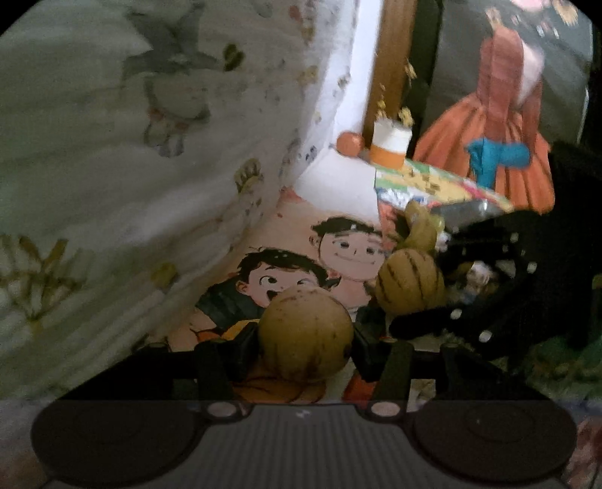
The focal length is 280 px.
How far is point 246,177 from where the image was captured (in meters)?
0.156

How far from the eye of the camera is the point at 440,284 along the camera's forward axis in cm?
17.5

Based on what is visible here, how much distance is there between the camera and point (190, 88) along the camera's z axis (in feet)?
0.290

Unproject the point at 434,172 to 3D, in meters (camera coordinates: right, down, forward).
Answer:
(0.303, -0.206, 0.574)

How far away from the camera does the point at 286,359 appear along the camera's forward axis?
0.119 meters

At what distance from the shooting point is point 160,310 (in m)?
0.118

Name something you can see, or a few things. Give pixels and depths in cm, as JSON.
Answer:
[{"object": "orange fruit", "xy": [349, 143], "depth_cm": 55.0}, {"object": "bedsheet", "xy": [331, 256], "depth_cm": 25.9}, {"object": "metal bowl", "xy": [467, 209], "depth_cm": 40.7}, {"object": "white patterned pillow", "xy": [131, 150], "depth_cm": 7.5}, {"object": "banana", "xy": [423, 225], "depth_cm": 27.6}, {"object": "striped yellow melon", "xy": [409, 282], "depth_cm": 17.2}]

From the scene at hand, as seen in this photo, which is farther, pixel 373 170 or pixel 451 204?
pixel 373 170

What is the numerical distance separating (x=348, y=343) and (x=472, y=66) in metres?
0.894

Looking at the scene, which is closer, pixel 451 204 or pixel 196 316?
pixel 196 316

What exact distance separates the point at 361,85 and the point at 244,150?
1.788ft

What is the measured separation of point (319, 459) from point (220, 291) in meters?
0.160

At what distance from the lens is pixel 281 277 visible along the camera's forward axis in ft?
0.721

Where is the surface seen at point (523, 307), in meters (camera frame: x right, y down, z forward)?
(0.120, 0.025, 0.116)

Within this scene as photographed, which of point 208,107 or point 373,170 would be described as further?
point 373,170

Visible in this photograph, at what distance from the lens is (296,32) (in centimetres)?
15.1

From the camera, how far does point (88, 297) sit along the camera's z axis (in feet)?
0.238

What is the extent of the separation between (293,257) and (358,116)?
493 millimetres
